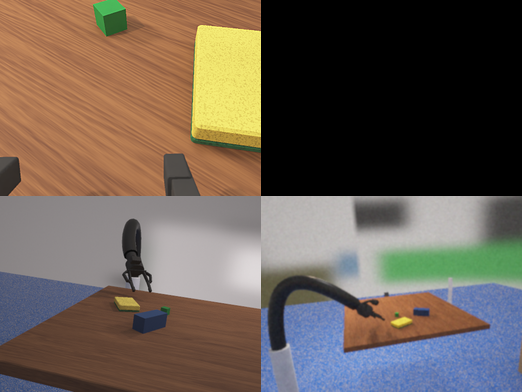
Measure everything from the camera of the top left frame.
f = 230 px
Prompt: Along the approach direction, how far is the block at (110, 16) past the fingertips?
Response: Approx. 13.7 cm.

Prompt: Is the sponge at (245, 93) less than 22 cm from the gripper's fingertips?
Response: yep

